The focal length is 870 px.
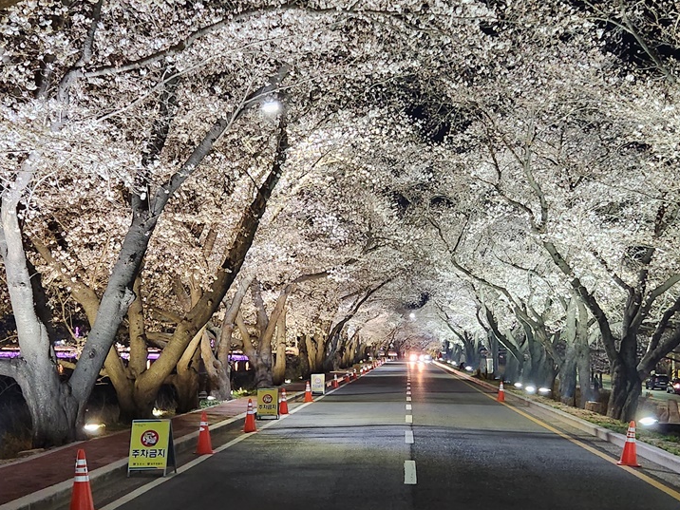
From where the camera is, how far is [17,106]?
13.5m

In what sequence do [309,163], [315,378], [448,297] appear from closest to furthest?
[309,163]
[315,378]
[448,297]

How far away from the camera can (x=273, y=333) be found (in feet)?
134

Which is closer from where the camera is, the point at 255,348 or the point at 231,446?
the point at 231,446

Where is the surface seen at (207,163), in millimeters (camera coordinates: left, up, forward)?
(3299, 2250, 22233)

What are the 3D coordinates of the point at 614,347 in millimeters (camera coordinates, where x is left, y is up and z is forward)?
(-8761, -2930, 27079)

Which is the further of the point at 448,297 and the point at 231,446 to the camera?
the point at 448,297

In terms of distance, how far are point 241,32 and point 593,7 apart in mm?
8149

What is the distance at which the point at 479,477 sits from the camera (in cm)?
1193

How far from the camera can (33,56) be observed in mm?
14992

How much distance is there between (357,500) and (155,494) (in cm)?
262

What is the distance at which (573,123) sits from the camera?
2679 centimetres

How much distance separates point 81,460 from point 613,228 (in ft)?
64.0

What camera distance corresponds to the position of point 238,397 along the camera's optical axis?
3412cm

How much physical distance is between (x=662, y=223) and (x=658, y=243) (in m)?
0.96

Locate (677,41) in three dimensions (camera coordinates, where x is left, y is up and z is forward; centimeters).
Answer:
(-675, 425, 1741)

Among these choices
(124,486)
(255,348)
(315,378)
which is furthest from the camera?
(255,348)

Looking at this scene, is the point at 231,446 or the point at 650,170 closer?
the point at 231,446

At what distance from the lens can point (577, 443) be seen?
16.9 metres

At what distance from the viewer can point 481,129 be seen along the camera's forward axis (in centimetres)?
2519

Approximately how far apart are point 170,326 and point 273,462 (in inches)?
908

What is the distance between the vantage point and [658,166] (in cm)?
2102

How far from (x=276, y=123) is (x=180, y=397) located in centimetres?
1171
